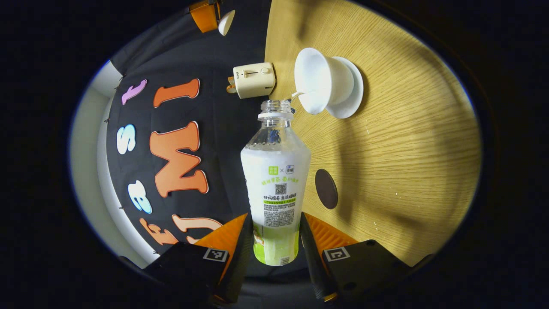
depth to the spot at pixel (174, 113) (inches)	21
distance camera to the dark coaster at (326, 189) (inches)	10
the spot at pixel (250, 238)/the spot at pixel (351, 246) farther from lens	spot at pixel (250, 238)
depth to the spot at pixel (290, 240) (inches)	4
the spot at pixel (302, 135) z distance from camera (inches)	13
excess range of the spot at pixel (340, 151) relative to the spot at pixel (369, 88) (inches)	3
